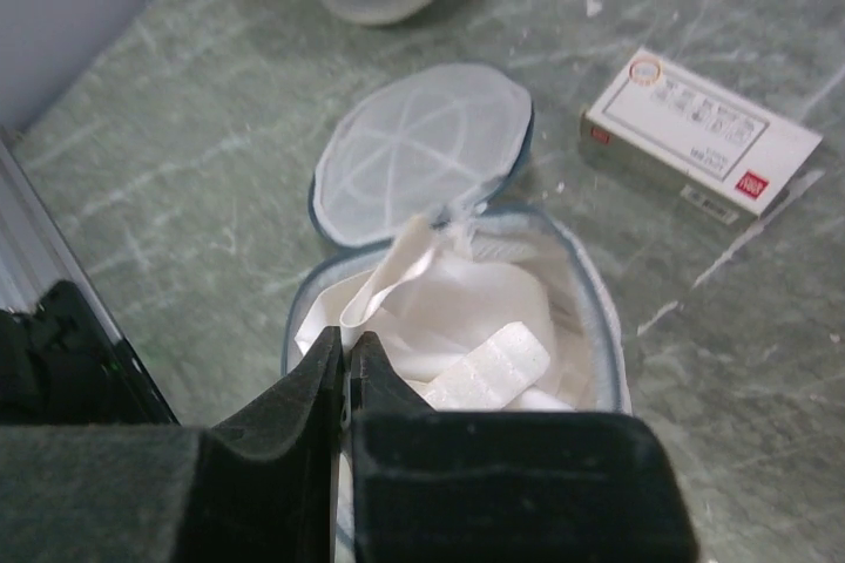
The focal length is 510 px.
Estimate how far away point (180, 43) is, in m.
0.463
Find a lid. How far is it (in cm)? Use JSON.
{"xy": [426, 149], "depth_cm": 31.8}
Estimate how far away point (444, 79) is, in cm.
34.4
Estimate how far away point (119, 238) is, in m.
0.442
